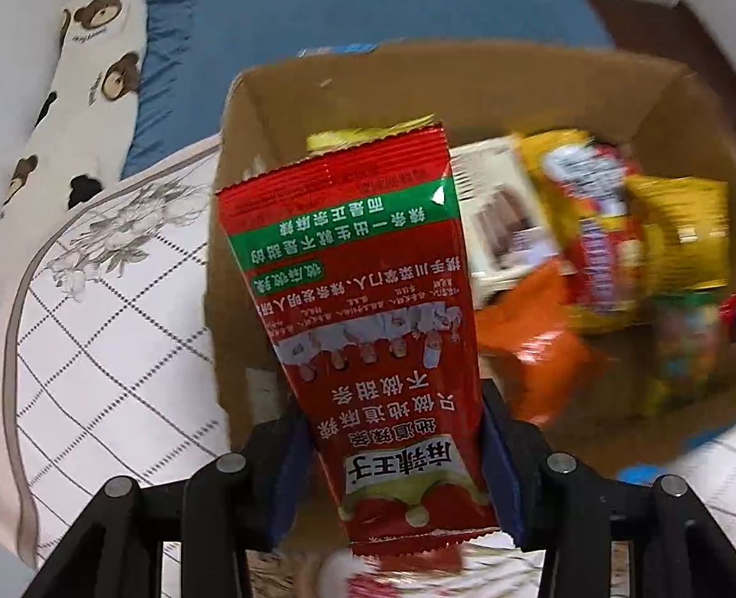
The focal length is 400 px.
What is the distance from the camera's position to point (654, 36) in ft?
3.580

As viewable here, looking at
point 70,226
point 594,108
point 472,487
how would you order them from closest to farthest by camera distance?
point 472,487 < point 594,108 < point 70,226

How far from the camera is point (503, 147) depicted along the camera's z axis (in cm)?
25.9

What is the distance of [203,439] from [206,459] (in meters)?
0.015

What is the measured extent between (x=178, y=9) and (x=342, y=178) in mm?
1254

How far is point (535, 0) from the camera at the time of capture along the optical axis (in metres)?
0.683

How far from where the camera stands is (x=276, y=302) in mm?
90

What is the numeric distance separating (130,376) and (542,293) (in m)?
0.294

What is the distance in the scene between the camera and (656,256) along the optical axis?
207mm

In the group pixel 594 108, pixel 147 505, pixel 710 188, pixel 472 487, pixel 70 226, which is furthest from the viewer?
pixel 70 226

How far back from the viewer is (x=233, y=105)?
19.3 centimetres

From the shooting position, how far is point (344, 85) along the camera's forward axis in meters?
0.217

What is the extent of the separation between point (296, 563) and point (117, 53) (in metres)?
1.186

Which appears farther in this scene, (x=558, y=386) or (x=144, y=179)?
(x=144, y=179)

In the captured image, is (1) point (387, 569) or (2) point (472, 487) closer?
(2) point (472, 487)

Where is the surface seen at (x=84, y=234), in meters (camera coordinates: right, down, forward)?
(-0.282, -0.059, 0.312)

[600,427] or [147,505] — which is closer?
[147,505]

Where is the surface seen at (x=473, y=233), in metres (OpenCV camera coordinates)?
(0.069, -0.043, 0.247)

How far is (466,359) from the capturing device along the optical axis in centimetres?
9.3

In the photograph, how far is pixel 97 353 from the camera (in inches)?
10.11

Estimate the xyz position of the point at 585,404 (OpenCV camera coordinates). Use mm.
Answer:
(148, 74, 234)

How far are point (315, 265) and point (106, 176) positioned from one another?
903 millimetres

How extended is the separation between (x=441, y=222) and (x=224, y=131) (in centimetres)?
15.4
